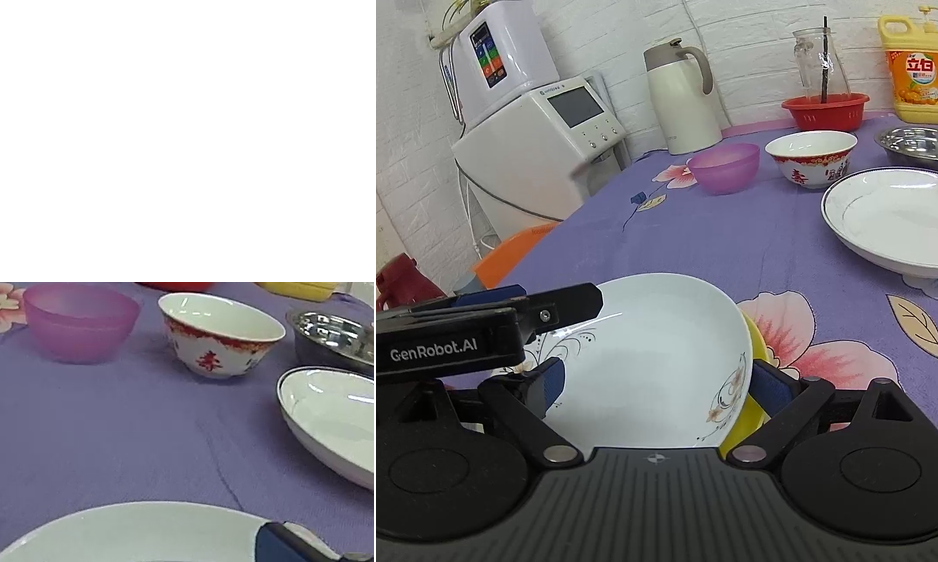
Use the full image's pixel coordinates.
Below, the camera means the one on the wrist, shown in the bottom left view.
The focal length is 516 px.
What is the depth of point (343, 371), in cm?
42.3
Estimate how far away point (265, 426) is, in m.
0.37
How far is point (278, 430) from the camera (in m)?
0.37
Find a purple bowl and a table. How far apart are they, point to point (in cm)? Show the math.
Purple bowl: pixel (81, 322), depth ~ 38.4 cm
Table: pixel (36, 443), depth ~ 30.5 cm
Difference across the image ~ 8.8 cm
Depth difference = 38.4 - 30.5 = 7.9 cm
Total distance = sqrt(difference across the image**2 + depth difference**2) = sqrt(8.8**2 + 7.9**2) = 11.8 cm
